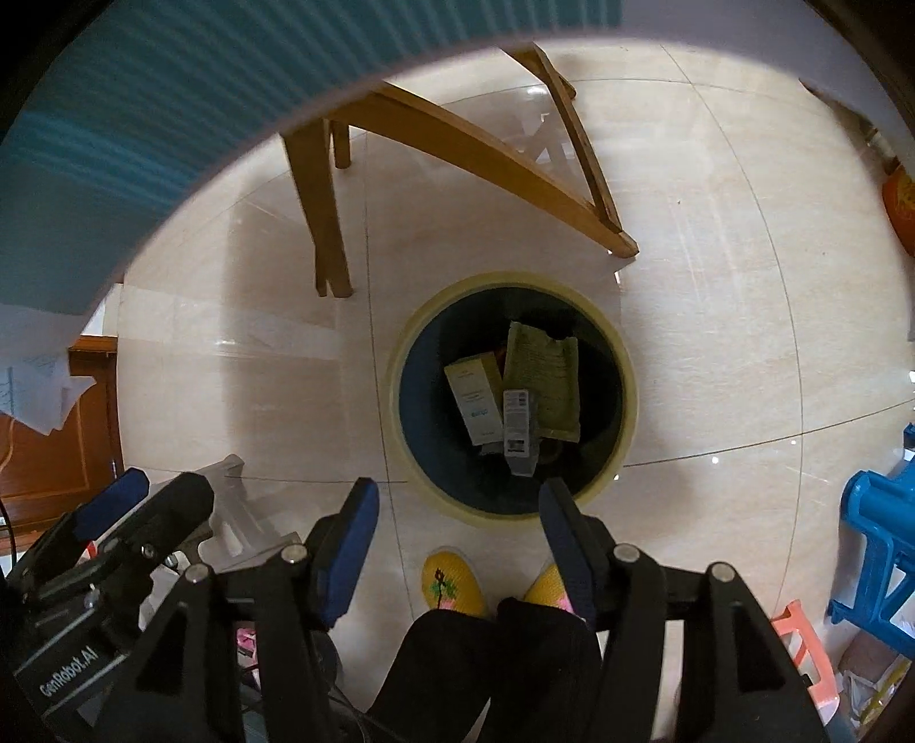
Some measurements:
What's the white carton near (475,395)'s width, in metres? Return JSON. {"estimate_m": 0.055}
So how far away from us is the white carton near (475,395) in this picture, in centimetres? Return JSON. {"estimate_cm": 43.6}
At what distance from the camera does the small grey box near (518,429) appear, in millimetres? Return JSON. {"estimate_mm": 421}
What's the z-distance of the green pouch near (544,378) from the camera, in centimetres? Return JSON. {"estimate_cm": 42.6}
